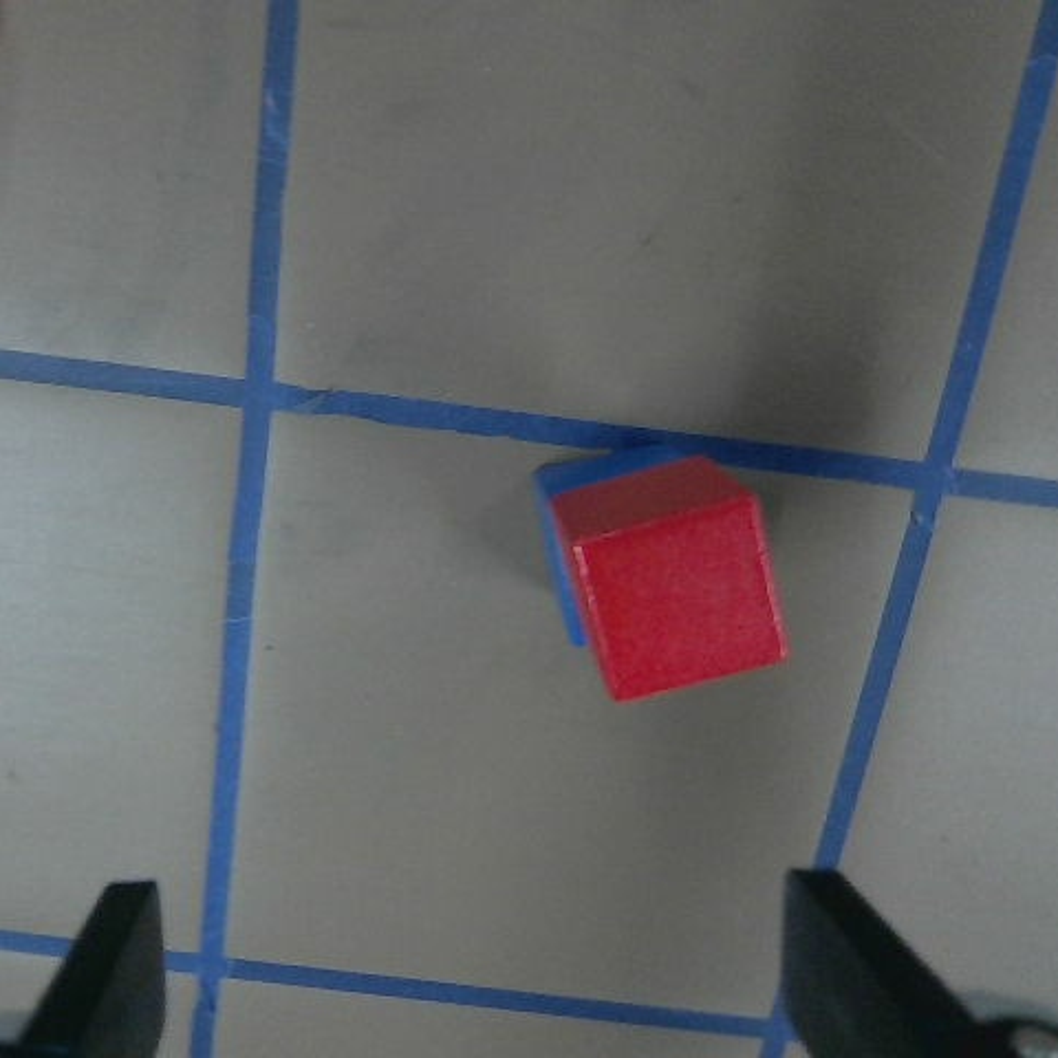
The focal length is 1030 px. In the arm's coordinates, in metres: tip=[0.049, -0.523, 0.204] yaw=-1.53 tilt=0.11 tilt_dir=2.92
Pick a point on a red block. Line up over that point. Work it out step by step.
Red block: at (662, 541)
Going straight down, the gripper lands at: (440, 561)
Gap right in the picture: about 0.057 m
Gap up in the picture: about 0.029 m
Picture right, in the arm's axes = (cos(yaw), sin(yaw)) = (cos(-1.53), sin(-1.53)) = (0.041, -0.999)
Picture up, in the arm's axes = (-sin(yaw), cos(yaw)) = (0.999, 0.041)
Move = gap right * picture right + gap up * picture up = 0.057 * (0.041, -0.999) + 0.029 * (0.999, 0.041) = (0.031, -0.056) m
New position = tip + move = (0.049, -0.523) + (0.031, -0.056) = (0.080, -0.579) m
Distance to move = sqrt(0.031^2 + (-0.056)^2) = 0.064 m
Lined up to begin with (within 0.02 m)? 0.064 >= 0.02, so no
